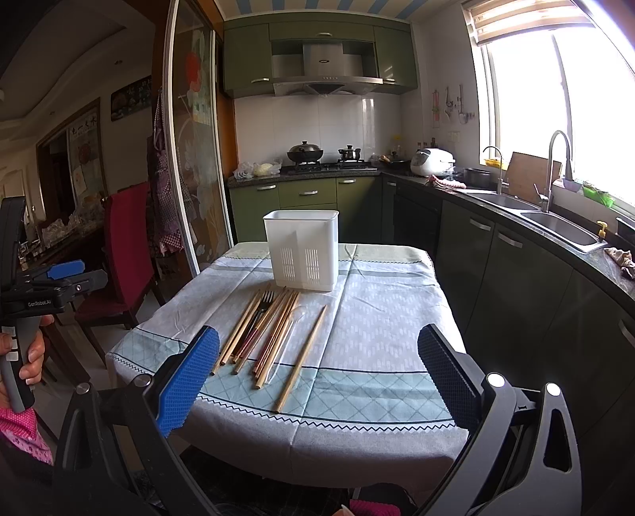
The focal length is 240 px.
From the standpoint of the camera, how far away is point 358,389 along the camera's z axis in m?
0.292

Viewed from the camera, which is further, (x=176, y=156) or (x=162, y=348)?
(x=176, y=156)

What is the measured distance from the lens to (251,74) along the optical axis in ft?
5.136

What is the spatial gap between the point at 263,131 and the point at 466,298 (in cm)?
223.3

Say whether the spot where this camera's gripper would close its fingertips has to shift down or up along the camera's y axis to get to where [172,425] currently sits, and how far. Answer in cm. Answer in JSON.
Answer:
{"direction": "down", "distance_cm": 2.3}

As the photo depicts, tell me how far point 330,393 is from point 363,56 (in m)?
2.770

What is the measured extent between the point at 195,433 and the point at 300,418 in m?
0.151

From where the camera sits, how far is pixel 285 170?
2109 mm

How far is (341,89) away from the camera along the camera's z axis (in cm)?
189.7

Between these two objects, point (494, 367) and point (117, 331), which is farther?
point (117, 331)

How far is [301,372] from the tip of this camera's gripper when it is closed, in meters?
0.233

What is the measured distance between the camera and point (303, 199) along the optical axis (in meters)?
1.956

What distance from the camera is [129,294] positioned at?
3.209ft

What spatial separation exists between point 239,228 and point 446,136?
6.392 ft

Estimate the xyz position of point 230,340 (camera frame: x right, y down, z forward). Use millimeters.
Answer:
(-145, 133, 384)

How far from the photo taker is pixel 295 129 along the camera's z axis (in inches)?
85.60

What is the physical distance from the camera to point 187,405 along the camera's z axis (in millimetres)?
76

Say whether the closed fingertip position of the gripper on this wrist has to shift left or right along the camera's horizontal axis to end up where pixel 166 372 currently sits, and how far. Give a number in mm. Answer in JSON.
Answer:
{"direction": "left", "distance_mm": 58}

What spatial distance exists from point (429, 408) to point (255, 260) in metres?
0.565

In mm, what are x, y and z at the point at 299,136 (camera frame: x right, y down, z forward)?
(-159, -1250, 2204)

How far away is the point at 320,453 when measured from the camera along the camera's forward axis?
8.46 inches

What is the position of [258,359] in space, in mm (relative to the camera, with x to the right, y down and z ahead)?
(-86, 148, 347)

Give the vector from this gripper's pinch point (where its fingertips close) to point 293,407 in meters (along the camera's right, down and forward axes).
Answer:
(-0.029, 0.149, 0.144)

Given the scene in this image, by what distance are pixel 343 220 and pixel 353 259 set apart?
148.4 cm

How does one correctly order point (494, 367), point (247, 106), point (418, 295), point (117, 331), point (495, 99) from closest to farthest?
point (418, 295), point (494, 367), point (495, 99), point (117, 331), point (247, 106)

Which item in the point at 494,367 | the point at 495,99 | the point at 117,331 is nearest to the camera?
the point at 494,367

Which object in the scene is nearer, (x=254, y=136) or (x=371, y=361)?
(x=371, y=361)
